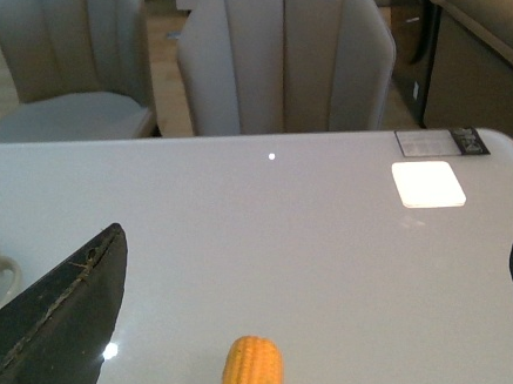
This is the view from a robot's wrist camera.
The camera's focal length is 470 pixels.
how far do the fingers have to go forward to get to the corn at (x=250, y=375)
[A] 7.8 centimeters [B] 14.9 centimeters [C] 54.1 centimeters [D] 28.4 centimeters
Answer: [B]
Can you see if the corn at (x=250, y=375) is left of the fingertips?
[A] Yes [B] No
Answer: [A]
